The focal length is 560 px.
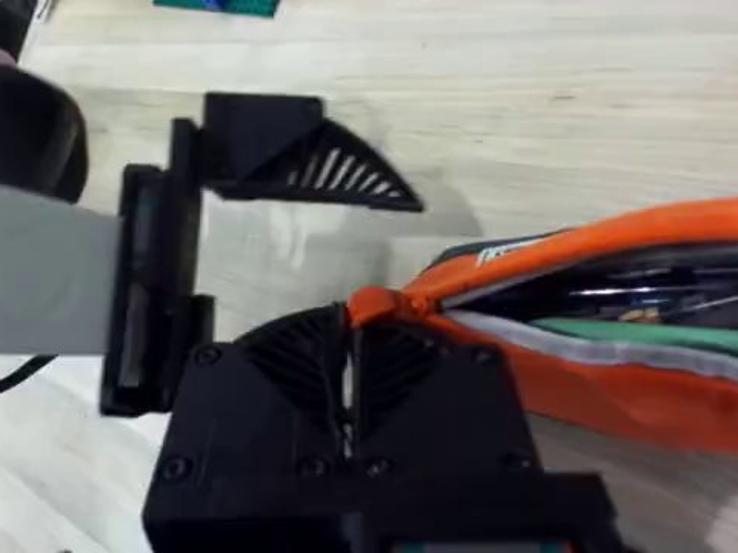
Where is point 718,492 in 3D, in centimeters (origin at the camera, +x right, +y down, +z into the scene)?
(15.1, 9.4, 25.2)

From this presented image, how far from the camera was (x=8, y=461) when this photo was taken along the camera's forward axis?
49.9 cm

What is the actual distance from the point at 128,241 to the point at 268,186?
0.063 meters

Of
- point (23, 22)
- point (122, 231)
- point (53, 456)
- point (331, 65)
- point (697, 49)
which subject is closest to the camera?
point (122, 231)

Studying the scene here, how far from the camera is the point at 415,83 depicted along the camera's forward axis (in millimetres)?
369

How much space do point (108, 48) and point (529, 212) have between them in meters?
0.477

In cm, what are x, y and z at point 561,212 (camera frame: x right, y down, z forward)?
(10.3, -3.4, 30.7)

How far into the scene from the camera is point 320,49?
0.417 m

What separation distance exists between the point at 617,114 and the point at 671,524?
0.202 meters

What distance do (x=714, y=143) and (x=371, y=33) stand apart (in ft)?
0.752

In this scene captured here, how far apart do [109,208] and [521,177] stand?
0.371 meters

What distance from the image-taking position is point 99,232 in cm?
21.2

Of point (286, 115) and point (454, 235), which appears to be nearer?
point (286, 115)

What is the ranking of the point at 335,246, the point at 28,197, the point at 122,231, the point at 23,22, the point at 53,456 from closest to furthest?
the point at 28,197
the point at 122,231
the point at 335,246
the point at 53,456
the point at 23,22

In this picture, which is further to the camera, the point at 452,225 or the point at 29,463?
the point at 29,463

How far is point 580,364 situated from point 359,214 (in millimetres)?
187

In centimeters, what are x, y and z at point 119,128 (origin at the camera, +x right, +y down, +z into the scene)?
(-23.8, -14.2, 52.3)

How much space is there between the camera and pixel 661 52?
299mm

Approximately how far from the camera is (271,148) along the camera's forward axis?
0.781 feet

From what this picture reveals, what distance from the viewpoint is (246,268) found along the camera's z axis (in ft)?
1.339

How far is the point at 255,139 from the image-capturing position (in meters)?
0.238

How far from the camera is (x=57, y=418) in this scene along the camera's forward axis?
1.559 ft

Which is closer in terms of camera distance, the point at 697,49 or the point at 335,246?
the point at 697,49
